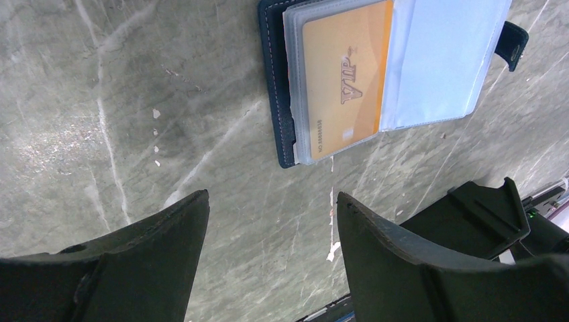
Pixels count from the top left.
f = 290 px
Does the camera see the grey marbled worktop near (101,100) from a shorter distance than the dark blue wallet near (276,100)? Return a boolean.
True
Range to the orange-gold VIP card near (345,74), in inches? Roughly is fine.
6 inches or so.
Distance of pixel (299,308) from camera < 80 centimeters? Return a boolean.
True
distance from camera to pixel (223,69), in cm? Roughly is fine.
The depth is 14 centimeters.
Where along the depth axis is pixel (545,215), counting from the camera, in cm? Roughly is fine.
I'd estimate 53 centimeters.
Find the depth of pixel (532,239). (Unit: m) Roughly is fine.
Roughly 0.45 meters from the viewpoint.
